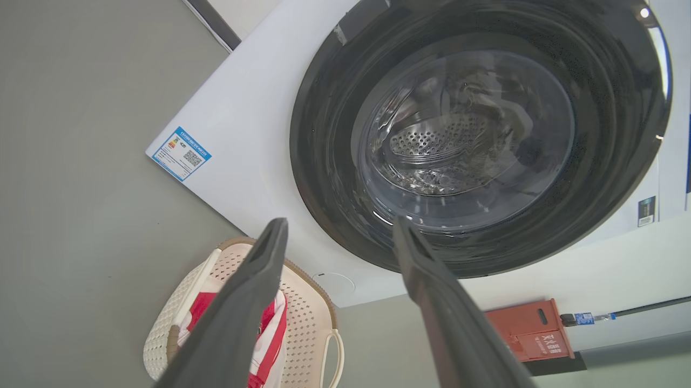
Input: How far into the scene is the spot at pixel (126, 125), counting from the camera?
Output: 51 centimetres
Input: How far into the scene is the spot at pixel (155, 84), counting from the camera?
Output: 60 centimetres
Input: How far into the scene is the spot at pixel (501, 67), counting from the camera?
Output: 32 centimetres
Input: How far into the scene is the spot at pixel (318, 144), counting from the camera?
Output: 39 centimetres
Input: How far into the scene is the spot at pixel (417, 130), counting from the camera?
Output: 42 centimetres
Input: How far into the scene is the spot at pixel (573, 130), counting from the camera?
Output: 34 centimetres
